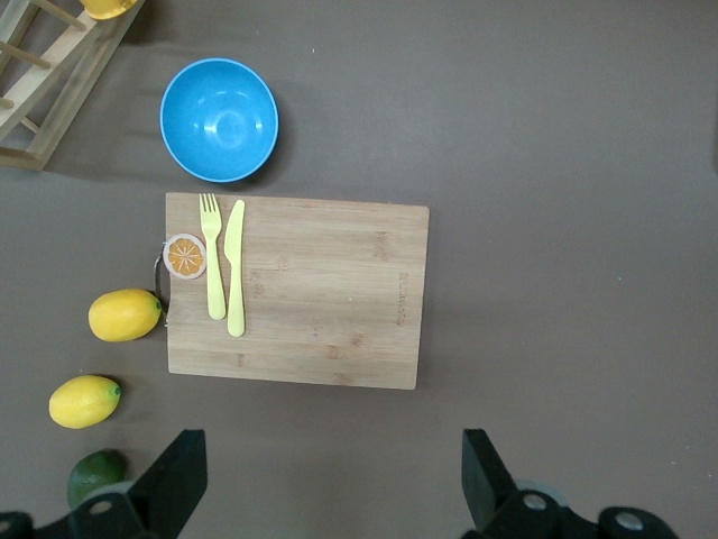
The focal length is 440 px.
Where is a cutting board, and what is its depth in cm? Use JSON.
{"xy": [332, 270], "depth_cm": 54.6}
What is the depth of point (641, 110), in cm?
52.2
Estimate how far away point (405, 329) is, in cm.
55.5
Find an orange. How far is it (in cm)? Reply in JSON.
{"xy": [185, 255], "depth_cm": 54.6}
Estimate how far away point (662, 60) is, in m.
0.51
